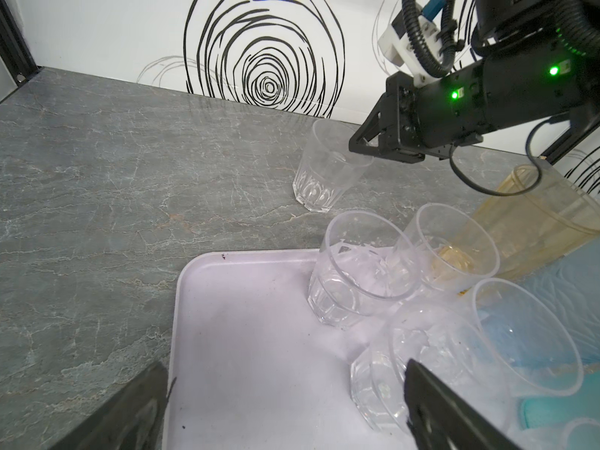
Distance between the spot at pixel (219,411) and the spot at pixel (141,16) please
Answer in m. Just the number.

0.565

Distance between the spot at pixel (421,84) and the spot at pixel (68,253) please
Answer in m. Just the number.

0.380

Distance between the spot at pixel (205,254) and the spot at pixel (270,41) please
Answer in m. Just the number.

0.413

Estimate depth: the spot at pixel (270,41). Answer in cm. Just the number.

47.3

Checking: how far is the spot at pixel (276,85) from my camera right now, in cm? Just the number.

52.5

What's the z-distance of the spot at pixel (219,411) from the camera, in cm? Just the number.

19.4

